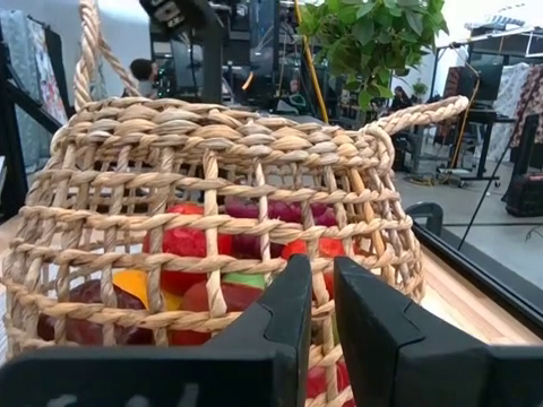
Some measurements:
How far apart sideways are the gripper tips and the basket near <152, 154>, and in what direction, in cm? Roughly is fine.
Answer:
7 cm to the left
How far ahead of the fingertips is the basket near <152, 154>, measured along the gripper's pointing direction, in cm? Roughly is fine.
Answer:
7 cm
